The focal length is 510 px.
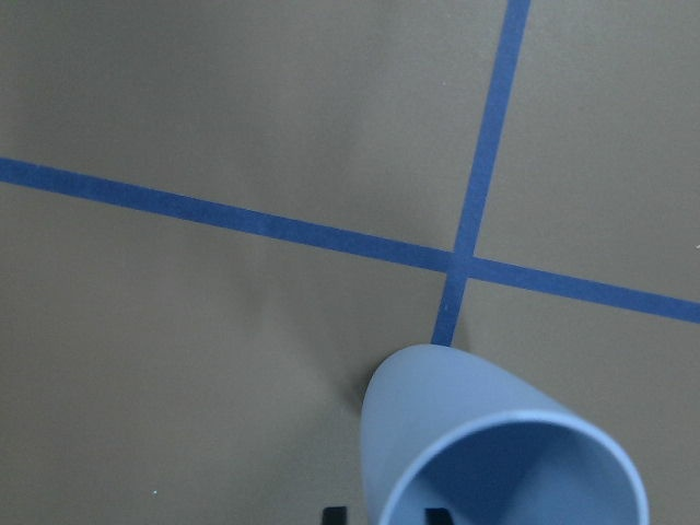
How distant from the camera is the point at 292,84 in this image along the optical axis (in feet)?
0.704

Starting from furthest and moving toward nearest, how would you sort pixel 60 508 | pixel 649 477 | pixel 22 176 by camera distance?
pixel 649 477, pixel 60 508, pixel 22 176

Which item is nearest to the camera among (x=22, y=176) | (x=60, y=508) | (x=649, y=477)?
(x=22, y=176)

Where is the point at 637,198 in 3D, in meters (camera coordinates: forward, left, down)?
(0.237, -0.134, -0.031)

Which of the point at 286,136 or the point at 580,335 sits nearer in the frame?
the point at 286,136

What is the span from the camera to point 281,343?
0.230 m

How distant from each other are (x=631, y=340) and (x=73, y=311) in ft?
0.847

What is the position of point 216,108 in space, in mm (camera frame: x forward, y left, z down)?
(213, 56, -66)

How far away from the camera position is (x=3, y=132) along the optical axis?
20.6 centimetres

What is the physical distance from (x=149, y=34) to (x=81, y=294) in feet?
0.368

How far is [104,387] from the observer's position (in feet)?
0.737

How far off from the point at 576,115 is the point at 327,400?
172 mm

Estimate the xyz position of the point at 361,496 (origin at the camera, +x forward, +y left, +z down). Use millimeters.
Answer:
(244, -5, 111)

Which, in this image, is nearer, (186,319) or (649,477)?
(186,319)

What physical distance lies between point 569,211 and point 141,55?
0.649ft

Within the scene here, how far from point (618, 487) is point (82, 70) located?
0.243 metres

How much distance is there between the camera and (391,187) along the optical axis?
0.738 feet

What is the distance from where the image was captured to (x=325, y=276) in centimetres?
22.8

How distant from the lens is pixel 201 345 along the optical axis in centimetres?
22.6

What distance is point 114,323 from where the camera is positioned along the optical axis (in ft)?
0.725

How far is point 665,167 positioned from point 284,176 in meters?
0.176

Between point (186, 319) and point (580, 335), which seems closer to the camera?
point (186, 319)

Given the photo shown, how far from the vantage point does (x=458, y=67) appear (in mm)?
220
